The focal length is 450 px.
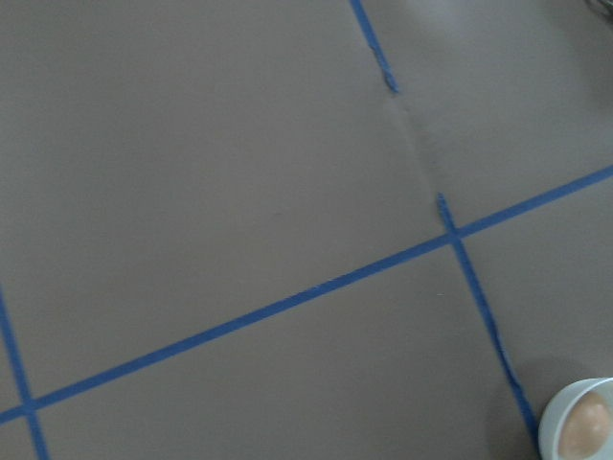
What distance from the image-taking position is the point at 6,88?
1.389 ft

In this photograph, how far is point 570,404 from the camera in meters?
0.354

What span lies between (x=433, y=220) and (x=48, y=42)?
407 mm

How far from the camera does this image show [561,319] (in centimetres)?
40.5

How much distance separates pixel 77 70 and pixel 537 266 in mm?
472

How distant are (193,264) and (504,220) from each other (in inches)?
11.40

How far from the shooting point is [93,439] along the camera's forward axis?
1.268 feet

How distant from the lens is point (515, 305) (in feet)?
1.333

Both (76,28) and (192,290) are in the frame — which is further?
(76,28)

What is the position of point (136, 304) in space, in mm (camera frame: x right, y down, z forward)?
(-153, 64, 401)

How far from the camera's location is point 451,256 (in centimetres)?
41.1

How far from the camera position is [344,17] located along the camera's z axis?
17.19 inches

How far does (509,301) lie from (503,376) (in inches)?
2.63

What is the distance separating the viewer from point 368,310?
40.3 centimetres

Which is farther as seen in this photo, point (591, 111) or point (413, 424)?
point (591, 111)

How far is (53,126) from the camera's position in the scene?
41.9 cm

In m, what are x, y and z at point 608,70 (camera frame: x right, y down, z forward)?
(0.295, -0.159, 0.433)

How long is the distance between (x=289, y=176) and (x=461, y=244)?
17.1 centimetres

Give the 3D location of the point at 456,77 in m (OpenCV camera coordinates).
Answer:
(0.144, -0.150, 0.431)

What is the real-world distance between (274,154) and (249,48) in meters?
0.109
